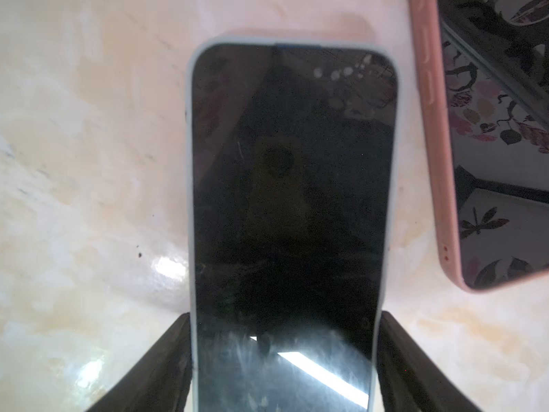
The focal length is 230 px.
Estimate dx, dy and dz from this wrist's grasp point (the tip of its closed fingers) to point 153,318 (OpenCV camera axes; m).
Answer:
(-0.056, 0.000, 0.008)

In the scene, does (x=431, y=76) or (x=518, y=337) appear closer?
(x=431, y=76)

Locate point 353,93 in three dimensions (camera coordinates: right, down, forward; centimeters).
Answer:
(2.7, -3.5, 7.5)

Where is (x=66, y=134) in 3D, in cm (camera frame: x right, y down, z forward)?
(-7.7, -2.5, 8.7)

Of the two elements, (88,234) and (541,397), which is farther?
(541,397)

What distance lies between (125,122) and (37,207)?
47 millimetres

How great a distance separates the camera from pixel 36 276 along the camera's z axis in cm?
9.8

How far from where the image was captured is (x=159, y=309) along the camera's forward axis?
10.5 cm

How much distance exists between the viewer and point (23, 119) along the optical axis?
3.35 inches

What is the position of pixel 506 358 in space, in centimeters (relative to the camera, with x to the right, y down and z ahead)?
(12.3, 7.6, 12.2)

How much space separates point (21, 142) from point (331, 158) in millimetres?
114

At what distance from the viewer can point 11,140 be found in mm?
86

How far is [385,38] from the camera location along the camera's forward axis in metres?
0.084

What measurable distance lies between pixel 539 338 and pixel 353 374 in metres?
0.114

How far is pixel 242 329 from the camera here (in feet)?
0.283

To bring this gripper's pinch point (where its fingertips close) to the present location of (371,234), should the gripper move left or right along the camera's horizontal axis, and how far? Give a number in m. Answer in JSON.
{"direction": "right", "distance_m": 0.032}

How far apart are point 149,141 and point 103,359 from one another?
0.095 m

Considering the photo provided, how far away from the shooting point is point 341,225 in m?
0.082

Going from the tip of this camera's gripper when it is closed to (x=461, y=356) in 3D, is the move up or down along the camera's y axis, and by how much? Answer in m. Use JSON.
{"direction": "down", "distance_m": 0.026}

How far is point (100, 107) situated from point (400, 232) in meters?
0.130

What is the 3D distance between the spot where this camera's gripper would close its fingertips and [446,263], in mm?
78

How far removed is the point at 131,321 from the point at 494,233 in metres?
0.160

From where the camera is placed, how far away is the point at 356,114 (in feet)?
0.251

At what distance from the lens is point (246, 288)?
0.084m
